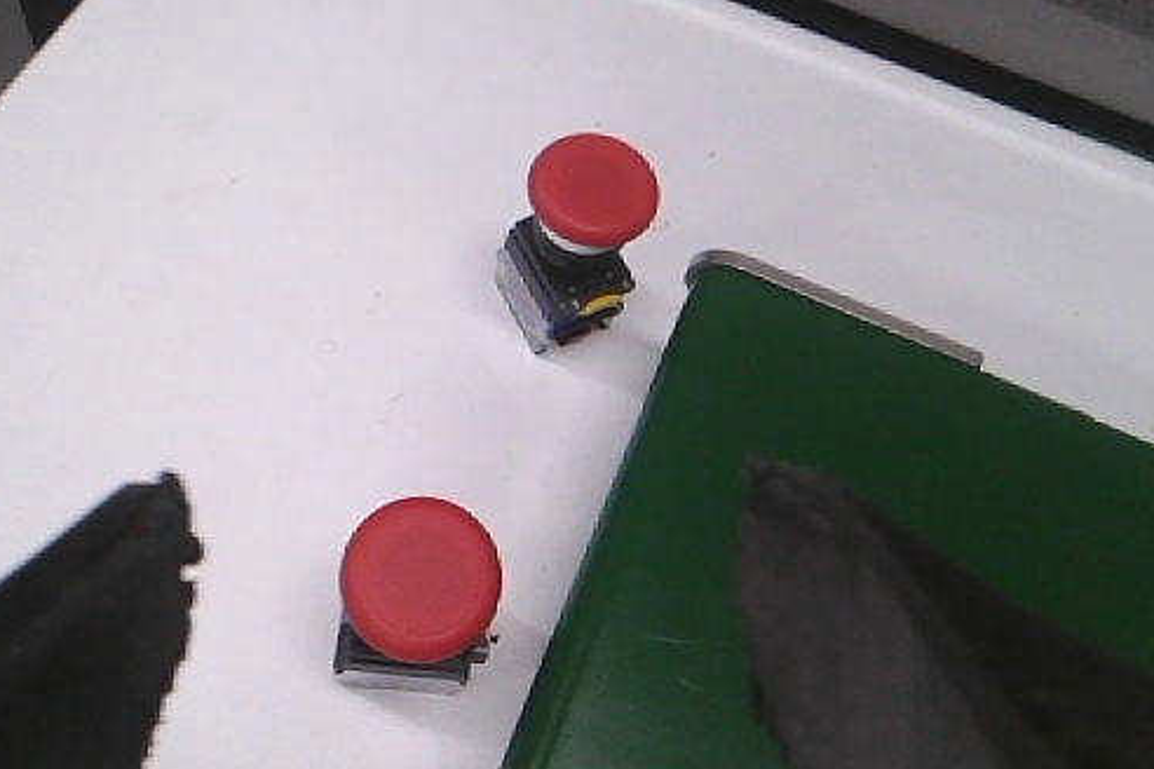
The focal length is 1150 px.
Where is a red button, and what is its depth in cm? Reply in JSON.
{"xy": [421, 570], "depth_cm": 26.9}
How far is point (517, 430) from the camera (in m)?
0.369
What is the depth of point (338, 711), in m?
0.323
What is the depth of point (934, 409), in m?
0.311
